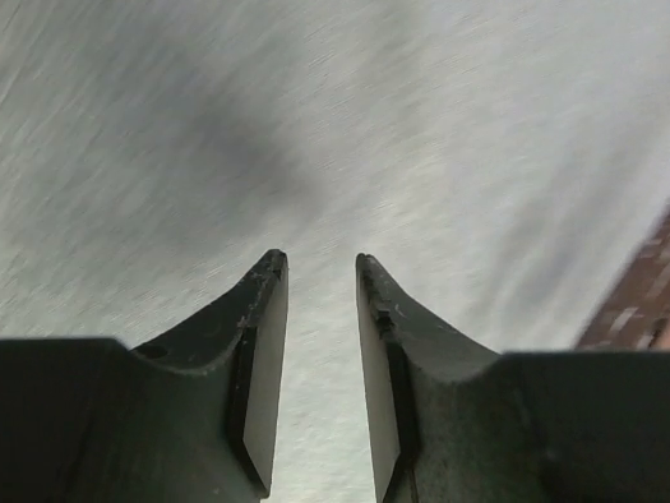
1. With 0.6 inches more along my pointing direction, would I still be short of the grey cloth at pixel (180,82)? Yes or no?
Yes
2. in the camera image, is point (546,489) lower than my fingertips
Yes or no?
Yes
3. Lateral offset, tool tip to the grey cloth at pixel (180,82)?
Left: 0.039 metres
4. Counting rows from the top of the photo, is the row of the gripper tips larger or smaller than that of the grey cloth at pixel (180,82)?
Larger
